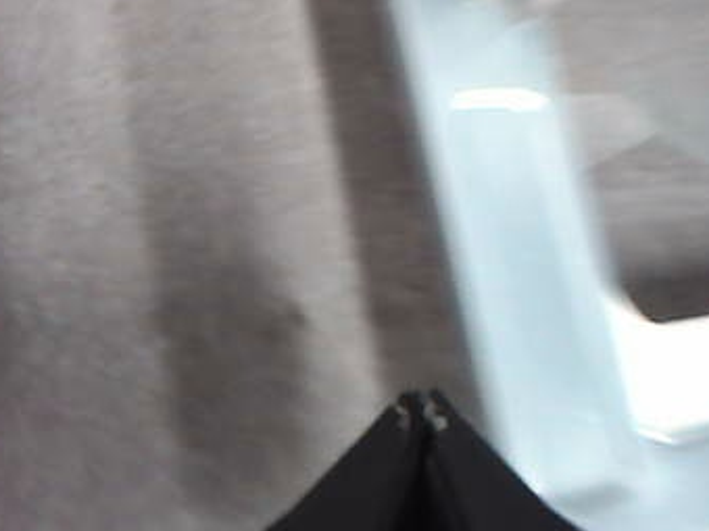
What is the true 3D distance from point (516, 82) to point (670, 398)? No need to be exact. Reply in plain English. The real-world distance between point (516, 82) and point (670, 398) is approximately 65 millimeters.
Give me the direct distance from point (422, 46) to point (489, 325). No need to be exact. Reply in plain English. distance from point (422, 46) to point (489, 325) is roughly 50 millimeters
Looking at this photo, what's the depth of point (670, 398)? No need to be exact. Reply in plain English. The depth of point (670, 398) is 171 millimeters.
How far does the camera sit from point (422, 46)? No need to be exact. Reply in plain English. The camera is separated from point (422, 46) by 164 millimeters.
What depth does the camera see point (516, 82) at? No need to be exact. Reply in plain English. Point (516, 82) lies at roughly 170 millimeters from the camera.
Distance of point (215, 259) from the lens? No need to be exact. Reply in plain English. The distance from the camera to point (215, 259) is 185 millimeters.
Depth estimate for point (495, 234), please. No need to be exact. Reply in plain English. Along the camera's viewing axis, point (495, 234) is 162 millimeters out.
